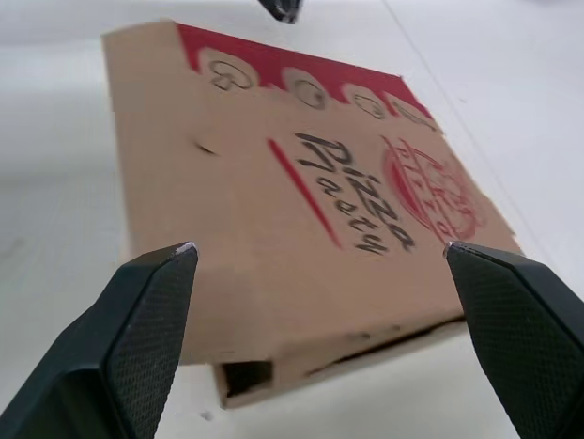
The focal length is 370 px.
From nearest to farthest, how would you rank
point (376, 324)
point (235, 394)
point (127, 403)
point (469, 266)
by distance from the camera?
point (127, 403) → point (469, 266) → point (376, 324) → point (235, 394)

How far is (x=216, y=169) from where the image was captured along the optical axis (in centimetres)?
14.9

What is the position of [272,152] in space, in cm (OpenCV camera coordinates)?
(-0.9, -3.1, 17.1)

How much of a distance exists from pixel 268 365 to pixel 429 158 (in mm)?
167

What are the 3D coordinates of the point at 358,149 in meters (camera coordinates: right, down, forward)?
(0.037, -0.039, 0.204)

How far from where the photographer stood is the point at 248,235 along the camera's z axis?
0.451ft

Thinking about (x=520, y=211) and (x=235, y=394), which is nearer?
(x=235, y=394)

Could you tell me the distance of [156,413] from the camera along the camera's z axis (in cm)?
7.2

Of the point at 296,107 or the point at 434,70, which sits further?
the point at 434,70

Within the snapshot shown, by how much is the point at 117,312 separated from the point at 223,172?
9.3 cm

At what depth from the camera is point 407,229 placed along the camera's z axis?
0.603 feet

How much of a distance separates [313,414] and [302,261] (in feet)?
0.298

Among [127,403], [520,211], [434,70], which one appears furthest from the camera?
[434,70]

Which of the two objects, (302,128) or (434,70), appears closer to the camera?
(302,128)

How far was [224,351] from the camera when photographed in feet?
0.371

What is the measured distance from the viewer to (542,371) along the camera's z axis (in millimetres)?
64

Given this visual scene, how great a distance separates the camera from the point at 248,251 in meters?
0.133

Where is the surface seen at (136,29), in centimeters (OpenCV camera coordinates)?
(-8.1, -9.8, 18.9)

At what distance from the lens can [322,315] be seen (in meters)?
0.132

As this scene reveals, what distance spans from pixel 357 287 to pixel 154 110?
4.47 inches

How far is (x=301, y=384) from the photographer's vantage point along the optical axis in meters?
0.190

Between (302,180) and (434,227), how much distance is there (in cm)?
7.8

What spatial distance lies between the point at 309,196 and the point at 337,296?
48 millimetres
